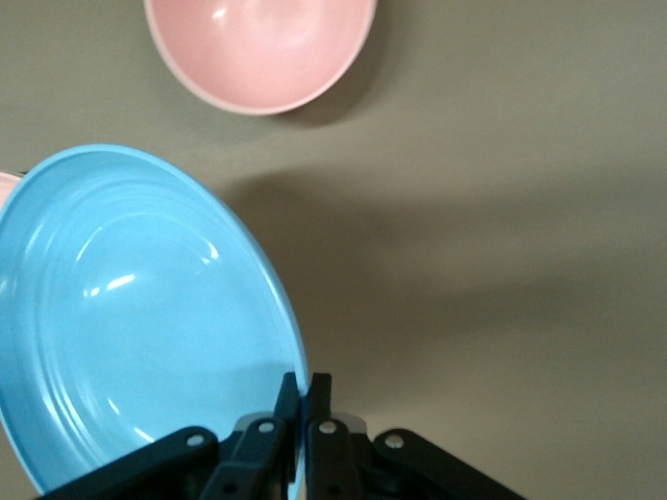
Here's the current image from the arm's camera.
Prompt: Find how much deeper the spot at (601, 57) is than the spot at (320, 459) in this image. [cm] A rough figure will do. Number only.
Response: 16

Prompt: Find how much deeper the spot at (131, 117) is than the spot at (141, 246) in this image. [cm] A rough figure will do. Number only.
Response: 12

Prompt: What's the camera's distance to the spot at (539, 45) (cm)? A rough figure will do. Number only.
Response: 26

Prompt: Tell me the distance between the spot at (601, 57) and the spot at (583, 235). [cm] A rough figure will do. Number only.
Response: 12

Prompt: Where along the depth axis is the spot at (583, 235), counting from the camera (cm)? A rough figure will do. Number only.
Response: 29

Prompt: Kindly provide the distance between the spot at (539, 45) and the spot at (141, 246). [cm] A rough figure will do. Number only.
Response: 27

